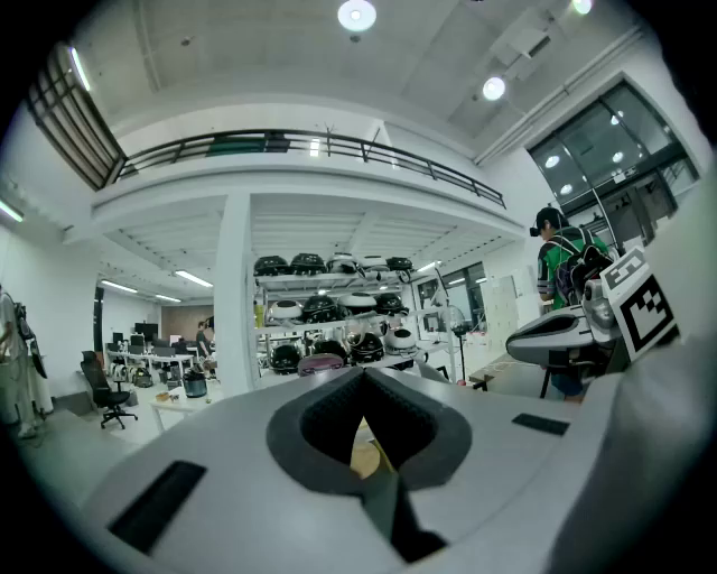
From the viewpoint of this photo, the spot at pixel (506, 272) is 3.387 metres away.
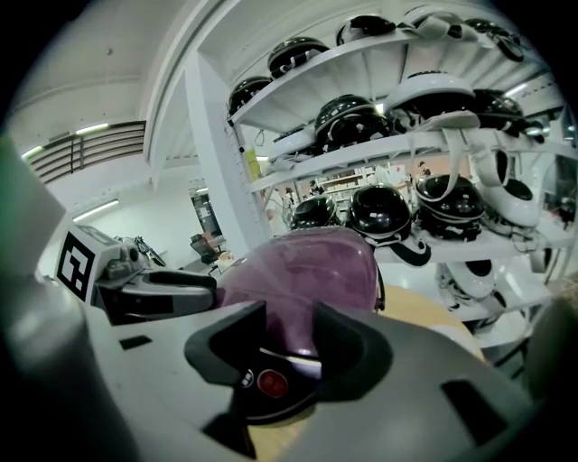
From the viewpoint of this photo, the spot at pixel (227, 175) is 0.682 metres away.
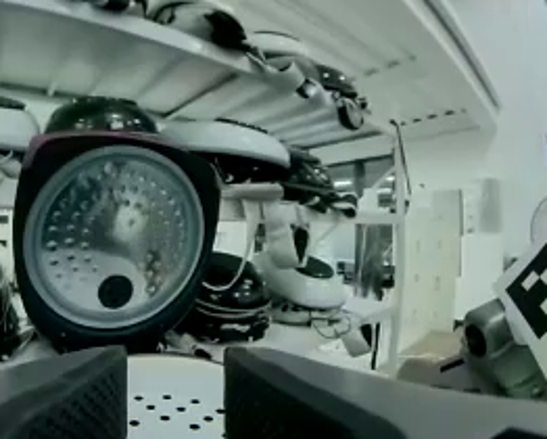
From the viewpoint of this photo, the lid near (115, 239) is 0.350 metres away.
